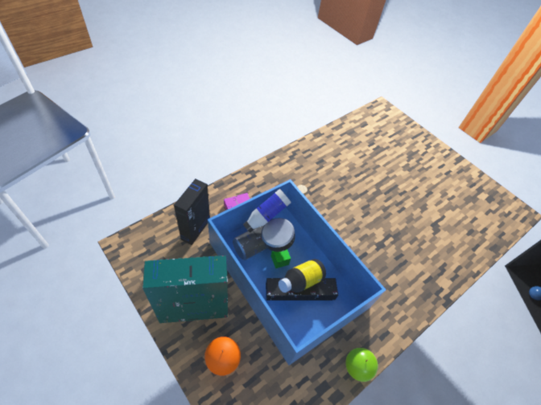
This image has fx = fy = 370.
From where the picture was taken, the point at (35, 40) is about 2.353 metres away.
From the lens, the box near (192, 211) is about 0.916 metres away.
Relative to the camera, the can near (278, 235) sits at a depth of 0.933 metres.
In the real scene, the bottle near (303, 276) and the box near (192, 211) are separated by 0.313 metres, point to point.
